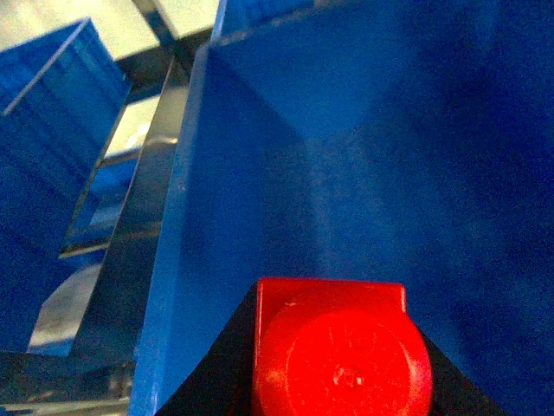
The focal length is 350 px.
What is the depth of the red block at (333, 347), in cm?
6.8
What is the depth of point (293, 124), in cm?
48.7
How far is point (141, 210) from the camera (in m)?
0.491
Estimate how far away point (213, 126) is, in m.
0.334
